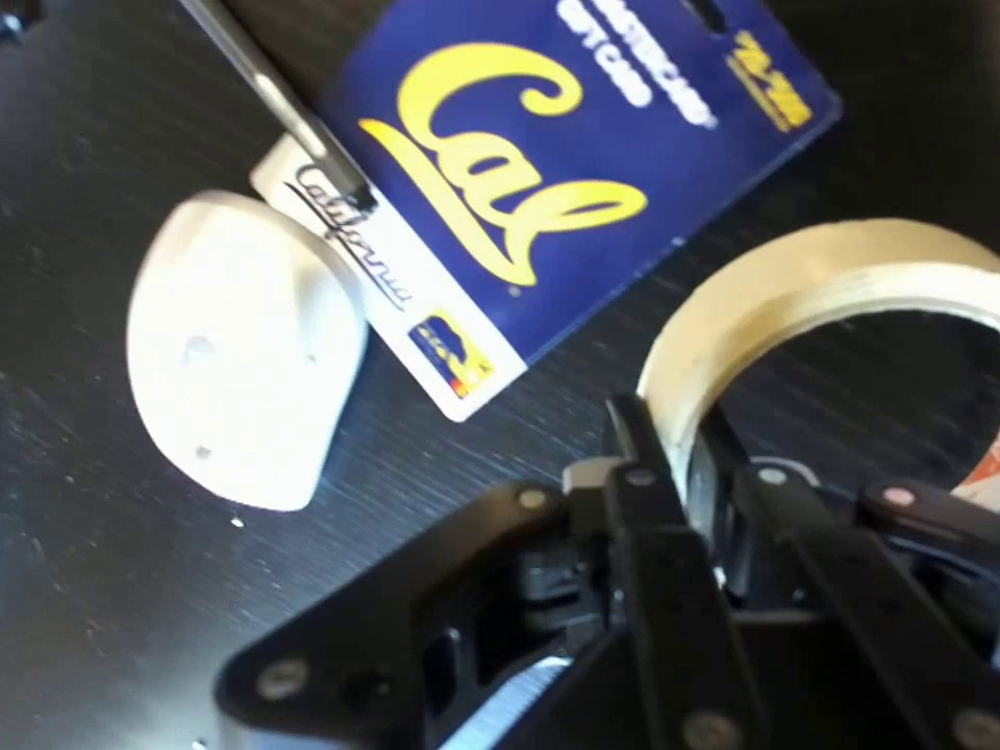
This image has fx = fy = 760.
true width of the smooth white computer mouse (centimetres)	6.5
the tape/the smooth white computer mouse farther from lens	smooth white computer mouse
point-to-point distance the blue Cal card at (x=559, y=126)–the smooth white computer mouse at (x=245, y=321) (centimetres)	9.9
